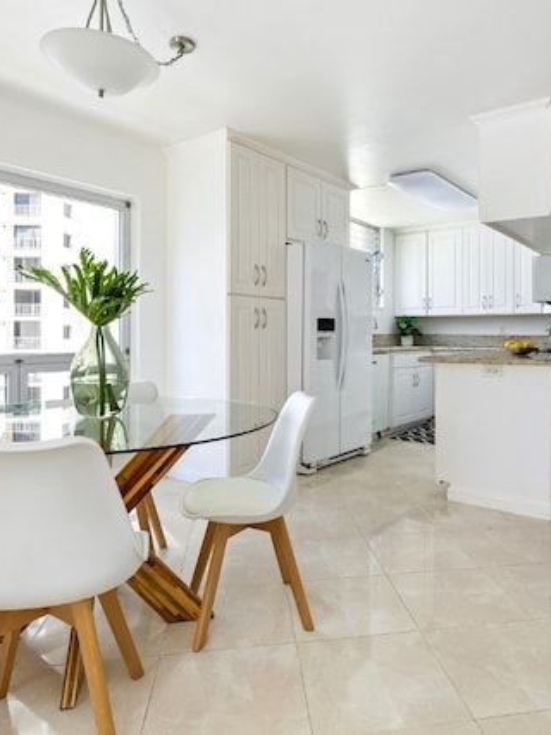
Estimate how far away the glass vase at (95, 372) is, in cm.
205.7
